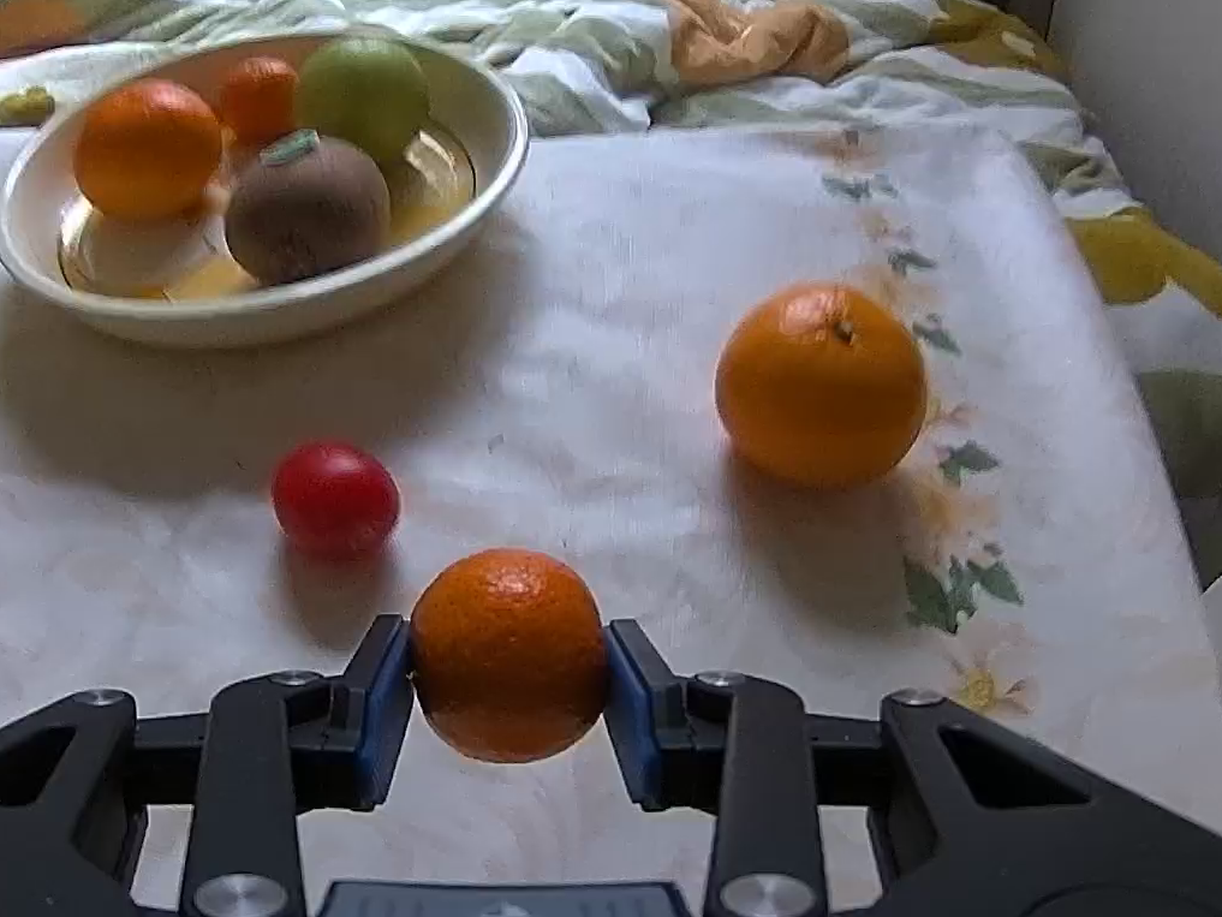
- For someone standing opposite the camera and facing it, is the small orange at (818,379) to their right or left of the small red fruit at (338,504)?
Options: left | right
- left
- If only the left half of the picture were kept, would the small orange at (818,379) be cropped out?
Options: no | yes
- yes
